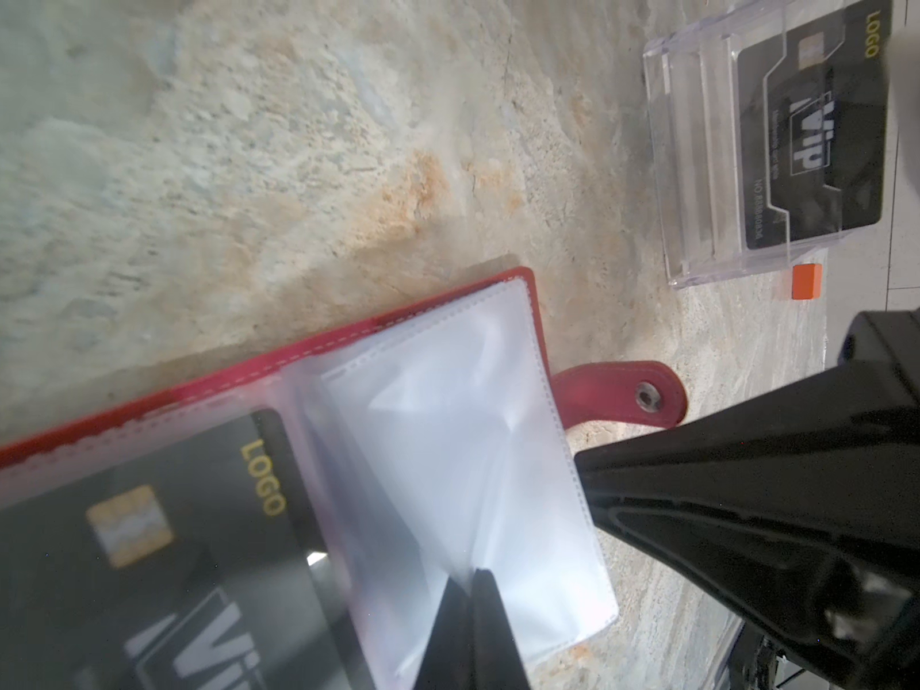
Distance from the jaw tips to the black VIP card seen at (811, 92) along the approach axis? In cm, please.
About 14.3cm.
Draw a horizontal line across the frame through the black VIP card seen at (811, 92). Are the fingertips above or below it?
In the frame, the fingertips are below the black VIP card seen at (811, 92).
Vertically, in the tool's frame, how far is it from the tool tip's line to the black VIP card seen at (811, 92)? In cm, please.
I'd say 11.3cm up.
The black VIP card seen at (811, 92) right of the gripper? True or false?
True.
